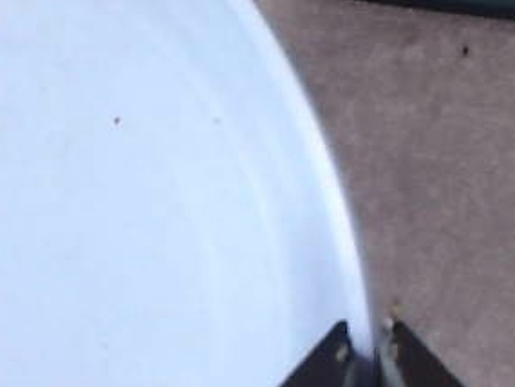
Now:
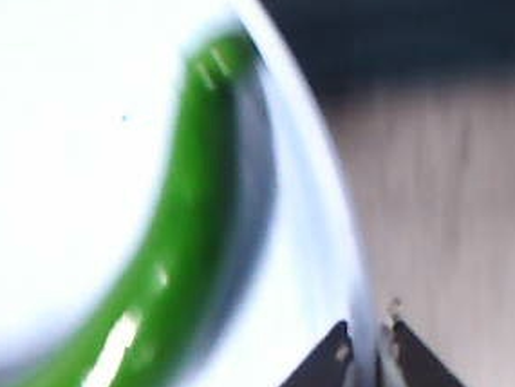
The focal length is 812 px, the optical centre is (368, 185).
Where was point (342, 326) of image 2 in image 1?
on the gripper
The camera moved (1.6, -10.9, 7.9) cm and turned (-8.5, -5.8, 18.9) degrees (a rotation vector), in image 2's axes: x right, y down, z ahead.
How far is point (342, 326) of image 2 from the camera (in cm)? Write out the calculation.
Match in image 1: it moves with the camera, so can't triangulate
Estimated depth ≈ 12.5 cm
